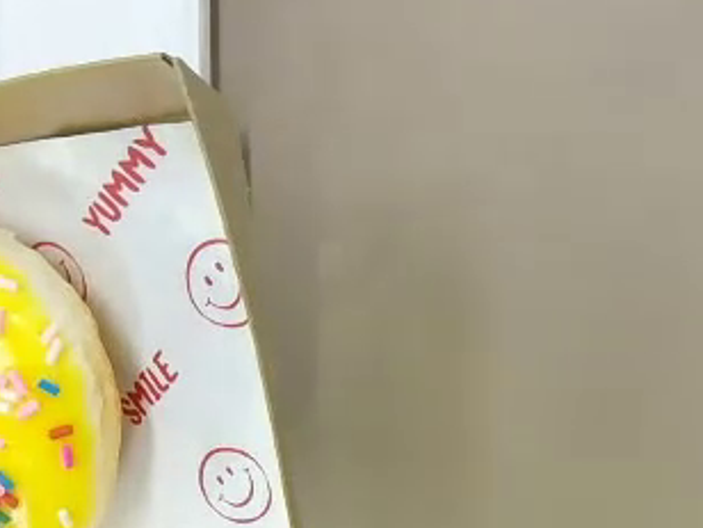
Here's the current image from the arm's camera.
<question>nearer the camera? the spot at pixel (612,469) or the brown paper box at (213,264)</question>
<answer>The nearer one is the brown paper box at (213,264).</answer>
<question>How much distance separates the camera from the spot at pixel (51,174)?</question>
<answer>The depth is 17.2 cm.</answer>
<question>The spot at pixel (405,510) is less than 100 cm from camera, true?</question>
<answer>Yes.</answer>
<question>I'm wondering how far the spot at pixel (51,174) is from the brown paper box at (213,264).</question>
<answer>4.4 cm</answer>
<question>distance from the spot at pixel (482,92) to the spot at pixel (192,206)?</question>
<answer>That's roughly 24.6 cm.</answer>
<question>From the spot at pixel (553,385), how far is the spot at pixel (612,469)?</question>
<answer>Straight line: 5.1 cm.</answer>
